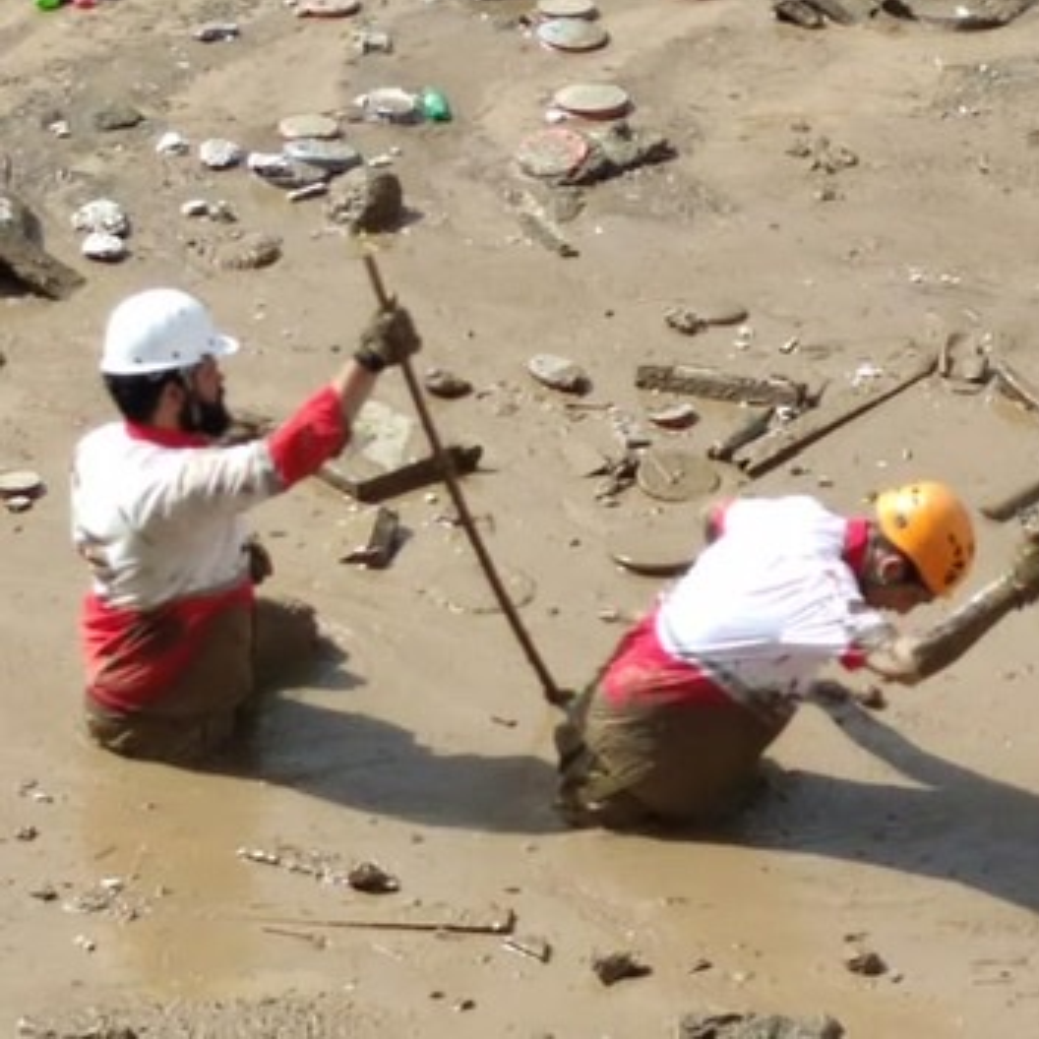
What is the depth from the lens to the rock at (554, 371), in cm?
1893.2
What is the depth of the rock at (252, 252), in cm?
2037.9
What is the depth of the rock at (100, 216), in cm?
2073.3
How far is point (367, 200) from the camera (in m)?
20.719
